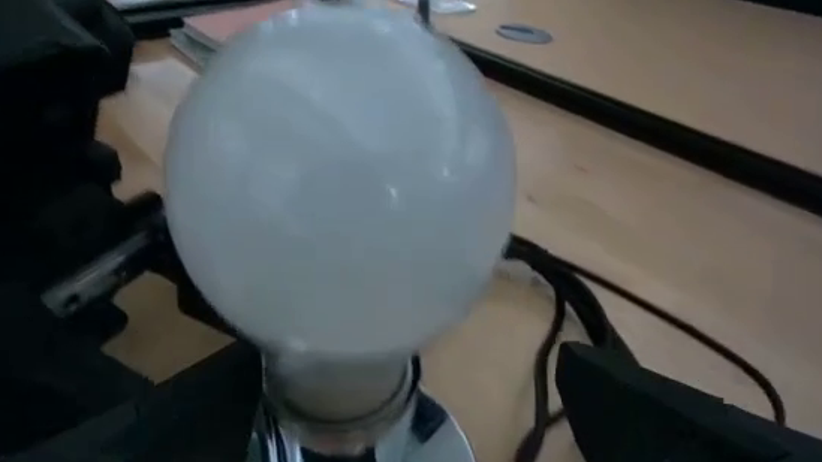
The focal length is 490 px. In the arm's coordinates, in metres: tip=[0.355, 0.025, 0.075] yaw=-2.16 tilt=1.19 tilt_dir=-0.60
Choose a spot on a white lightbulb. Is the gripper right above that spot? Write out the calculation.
White lightbulb: pixel (340, 192)
Where the gripper would land: (414, 351)
Gap right in the picture: about -0.016 m
Gap up in the picture: about -0.008 m, ignoring height (the point only appears above the landing spot because of the viewpoint)
Picture right, in the arm's axes = (cos(yaw), sin(yaw)) = (cos(-2.16), sin(-2.16)) = (-0.556, -0.831)
Picture up, in the arm's axes = (-sin(yaw), cos(yaw)) = (0.831, -0.556)
Move = gap right * picture right + gap up * picture up = -0.016 * (-0.556, -0.831) + (-0.008) * (0.831, -0.556) = (0.002, 0.018) m
Target = tip + move = (0.355, 0.025) + (0.002, 0.018) = (0.357, 0.043) m
Length of the move = sqrt(0.002^2 + 0.018^2) = 0.018 m
Lined up (within 0.02 m)? 0.018 < 0.02, so yes
